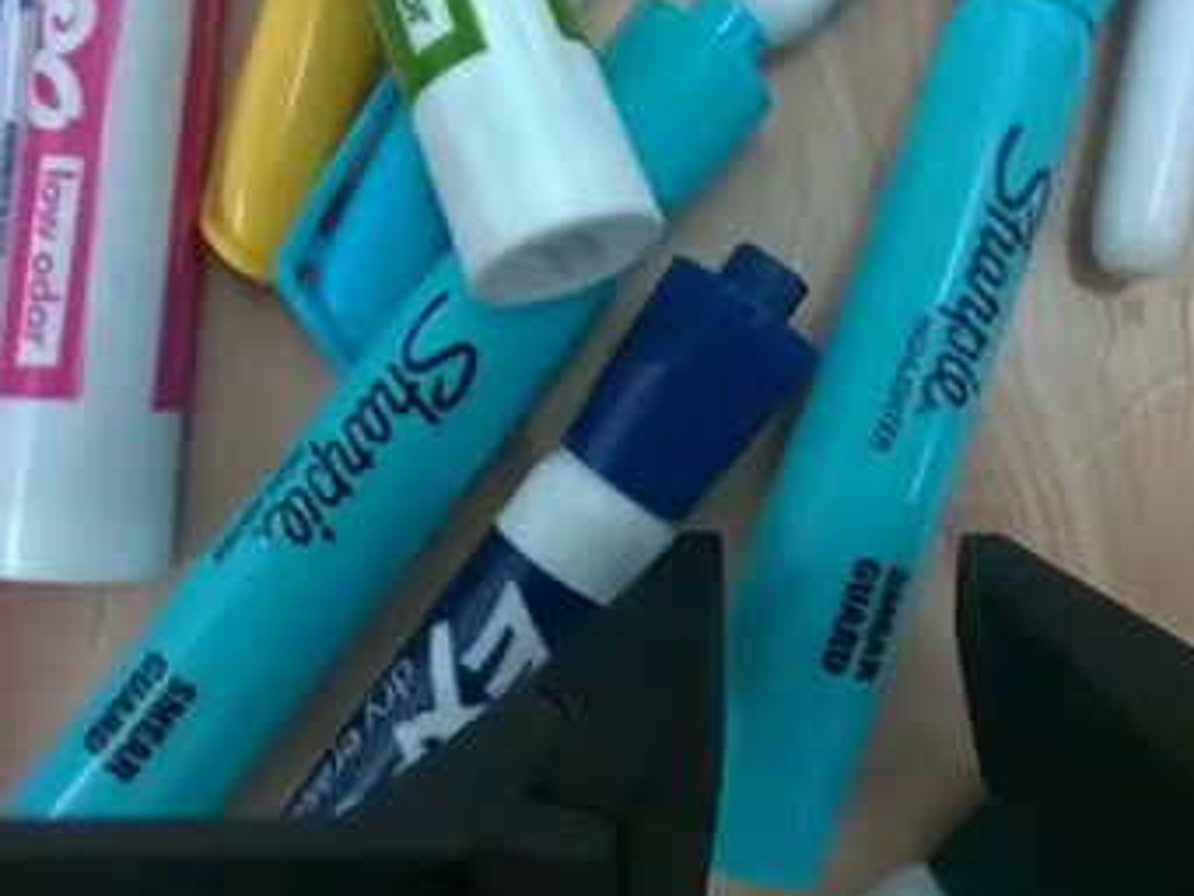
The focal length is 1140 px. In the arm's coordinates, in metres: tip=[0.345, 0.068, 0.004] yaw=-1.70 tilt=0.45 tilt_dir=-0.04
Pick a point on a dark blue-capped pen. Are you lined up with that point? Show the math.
Dark blue-capped pen: at (656, 425)
Where the gripper would land: (842, 570)
Gap right in the picture ≈ -0.018 m
Gap up in the picture ≈ 0.015 m
Picture right, in the arm's axes = (cos(yaw), sin(yaw)) = (cos(-1.70), sin(-1.70)) = (-0.129, -0.992)
Picture up, in the arm's axes = (-sin(yaw), cos(yaw)) = (0.992, -0.129)
Move = gap right * picture right + gap up * picture up = -0.018 * (-0.129, -0.992) + 0.015 * (0.992, -0.129) = (0.017, 0.016) m
Goal = tip + move = (0.345, 0.068) + (0.017, 0.016) = (0.362, 0.084) m
Distance to move = sqrt(0.017^2 + 0.016^2) = 0.023 m
Lined up (within 0.02 m)? 0.023 >= 0.02, so no
